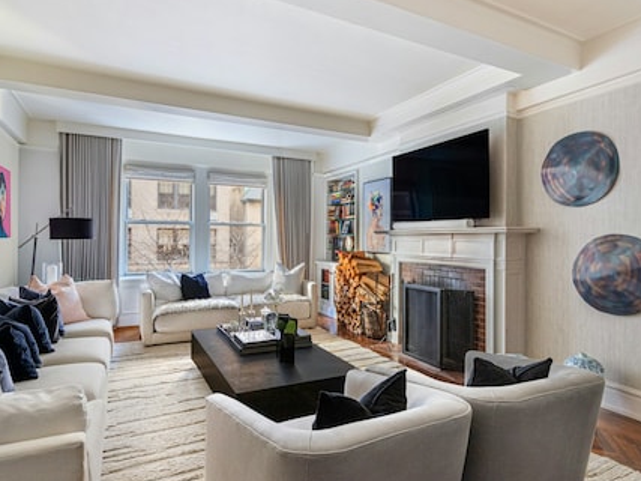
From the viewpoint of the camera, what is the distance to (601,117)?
299cm

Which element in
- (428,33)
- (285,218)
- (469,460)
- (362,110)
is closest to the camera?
(469,460)

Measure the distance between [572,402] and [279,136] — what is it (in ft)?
16.4

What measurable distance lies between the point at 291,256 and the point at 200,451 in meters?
4.40

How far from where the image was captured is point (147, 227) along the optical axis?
6.13m

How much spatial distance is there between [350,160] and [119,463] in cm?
471

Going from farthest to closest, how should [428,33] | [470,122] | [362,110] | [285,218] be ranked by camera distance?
[285,218]
[362,110]
[470,122]
[428,33]

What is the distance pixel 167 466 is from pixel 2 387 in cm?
91

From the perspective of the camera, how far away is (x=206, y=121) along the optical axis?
4.97 m

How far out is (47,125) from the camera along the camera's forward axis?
5318mm

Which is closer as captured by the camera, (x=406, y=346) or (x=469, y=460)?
(x=469, y=460)

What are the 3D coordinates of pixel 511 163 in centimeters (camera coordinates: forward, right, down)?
(357, 171, -69)

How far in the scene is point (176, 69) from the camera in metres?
3.63

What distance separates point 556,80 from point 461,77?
2.58 ft

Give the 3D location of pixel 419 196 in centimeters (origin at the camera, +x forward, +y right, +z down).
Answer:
(433, 107, -48)

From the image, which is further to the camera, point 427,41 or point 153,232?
point 153,232

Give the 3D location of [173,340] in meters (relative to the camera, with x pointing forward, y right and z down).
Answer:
(4.75, -1.68, 1.15)

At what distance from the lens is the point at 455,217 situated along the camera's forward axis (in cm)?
387

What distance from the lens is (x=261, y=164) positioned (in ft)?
22.0

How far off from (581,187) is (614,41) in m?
1.06

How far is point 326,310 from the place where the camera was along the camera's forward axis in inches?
254

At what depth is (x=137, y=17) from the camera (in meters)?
2.78

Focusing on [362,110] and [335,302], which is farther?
[335,302]
